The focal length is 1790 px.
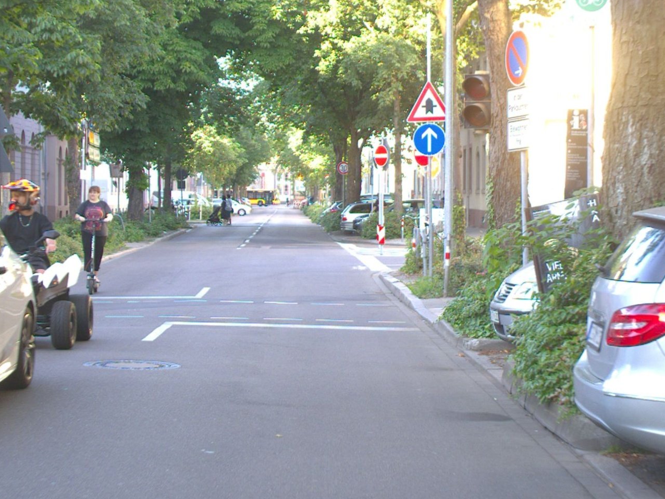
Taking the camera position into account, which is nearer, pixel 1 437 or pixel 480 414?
pixel 1 437

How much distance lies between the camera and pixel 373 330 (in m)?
21.4

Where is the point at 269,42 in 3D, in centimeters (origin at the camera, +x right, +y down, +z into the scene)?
(-253, -822, 7134)

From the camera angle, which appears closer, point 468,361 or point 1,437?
point 1,437

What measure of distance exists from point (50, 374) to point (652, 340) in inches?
255

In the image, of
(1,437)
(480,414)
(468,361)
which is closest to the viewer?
(1,437)

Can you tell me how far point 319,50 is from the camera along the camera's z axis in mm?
67351

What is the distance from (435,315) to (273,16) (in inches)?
1609

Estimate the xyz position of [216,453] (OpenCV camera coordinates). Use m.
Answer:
(-0.68, 1.19, 10.52)

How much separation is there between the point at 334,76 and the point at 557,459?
58.8m

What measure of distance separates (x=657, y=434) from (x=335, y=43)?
58.9 m

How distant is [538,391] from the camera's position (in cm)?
1214

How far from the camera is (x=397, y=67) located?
2510 inches

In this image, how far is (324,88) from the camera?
245 feet

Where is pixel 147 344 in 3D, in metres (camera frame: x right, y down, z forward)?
(-1.87, 0.95, 18.05)

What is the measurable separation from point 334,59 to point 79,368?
52797 millimetres

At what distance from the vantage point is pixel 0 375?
39.7 ft

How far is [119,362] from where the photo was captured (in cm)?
1605

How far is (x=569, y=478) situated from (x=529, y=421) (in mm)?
2704

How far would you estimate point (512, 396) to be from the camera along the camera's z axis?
14.3 metres

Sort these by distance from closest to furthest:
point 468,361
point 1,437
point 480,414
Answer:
point 1,437, point 480,414, point 468,361

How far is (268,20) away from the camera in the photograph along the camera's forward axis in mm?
69424
